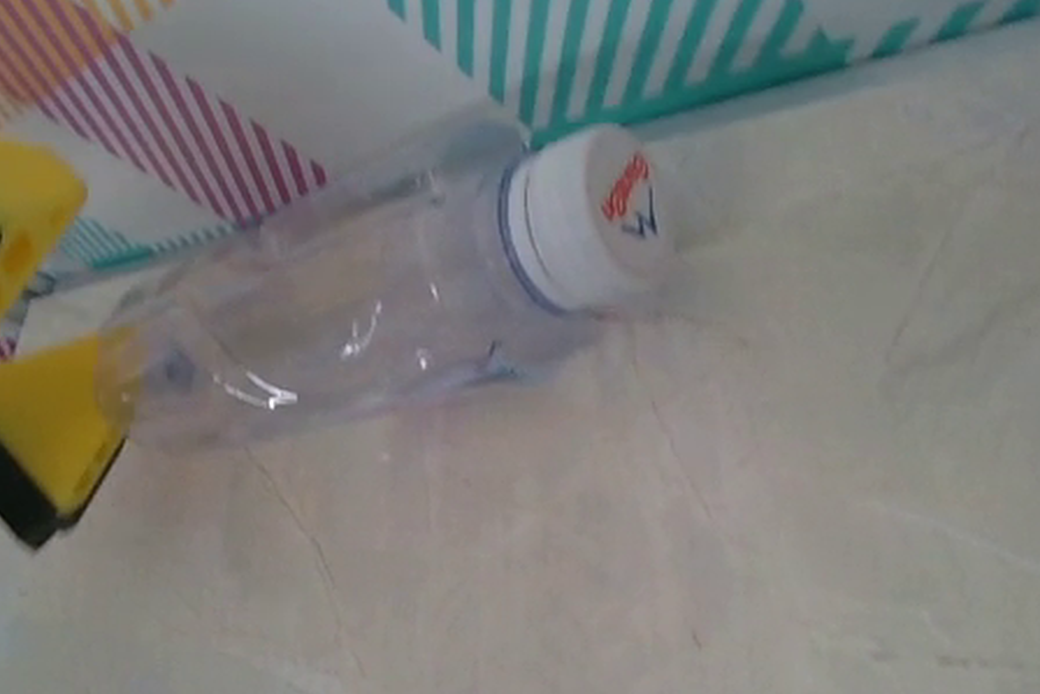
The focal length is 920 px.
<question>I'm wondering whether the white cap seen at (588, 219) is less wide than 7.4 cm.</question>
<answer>Yes.</answer>
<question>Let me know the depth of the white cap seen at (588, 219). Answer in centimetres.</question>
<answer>16.3</answer>
